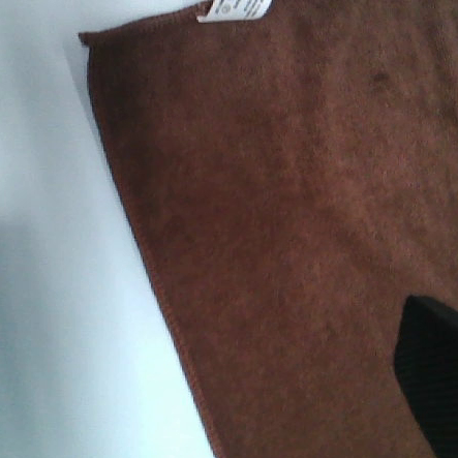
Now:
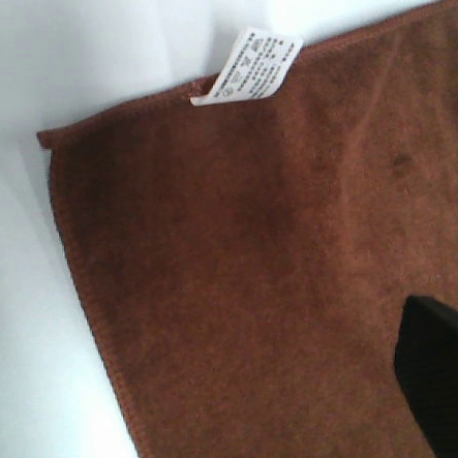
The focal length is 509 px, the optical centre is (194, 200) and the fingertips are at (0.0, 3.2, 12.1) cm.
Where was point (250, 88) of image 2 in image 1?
[244, 6]
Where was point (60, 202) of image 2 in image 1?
[96, 94]
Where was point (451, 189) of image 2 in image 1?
[428, 105]
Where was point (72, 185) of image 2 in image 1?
[106, 82]
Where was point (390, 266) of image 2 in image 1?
[374, 169]
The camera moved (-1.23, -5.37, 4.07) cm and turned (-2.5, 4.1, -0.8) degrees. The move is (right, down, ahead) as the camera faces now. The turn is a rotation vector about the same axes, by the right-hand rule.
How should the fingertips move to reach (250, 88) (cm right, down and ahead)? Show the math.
Match in image 1: (244, 6)
Lens distortion: small
Without the rotation = (244, 6) rotated by (2.5, -4.1, 0.8) degrees = (211, -18)
Parallax in y = -18 - 88 = -106 px
Pixels from centre = -18 - 200 = -218 px
Depth = (focal length * move down - pixels from centre * move ahead) / parallax = (509 * (-5.37) - (-218) * 4.07) / (-106) = (-2733.33 - (-887.26)) / (-106) = -1846.07 / (-106) = 17.4 cm
Right of the camera = (x - centre x) * depth / focal length = (250 - 194) * 17.4 / 509 = 1.9 cm
Down from the camera = (y - centre y) * depth / focal length = (88 - 200) * 17.4 / 509 = -3.8 cm
From the fingertips = (right, down, depth) - fingertips = (1.9, -3.8, 17.4) - (0.0, 3.2, 12.1) = (1.9, -7.0, 5.3) cm
Between the fingers? no
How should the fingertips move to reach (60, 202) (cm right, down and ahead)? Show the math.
Match in image 1: (96, 94)
Lens distortion: small
Without the rotation = (96, 94) rotated by (2.5, -4.1, 0.8) degrees = (58, 67)
Parallax in y = 67 - 202 = -135 px
Pixels from centre = 67 - 200 = -133 px
Depth = (focal length * move down - pixels from centre * move ahead) / parallax = (509 * (-5.37) - (-133) * 4.07) / (-135) = (-2733.33 - (-541.31)) / (-135) = -2192.02 / (-135) = 16.2 cm
Right of the camera = (x - centre x) * depth / focal length = (60 - 194) * 16.2 / 509 = -4.3 cm
Down from the camera = (y - centre y) * depth / focal length = (202 - 200) * 16.2 / 509 = 0.1 cm
From the fingertips = (right, down, depth) - fingertips = (-4.3, 0.1, 16.2) - (0.0, 3.2, 12.1) = (-4.3, -3.1, 4.1) cm
Between the fingers? no
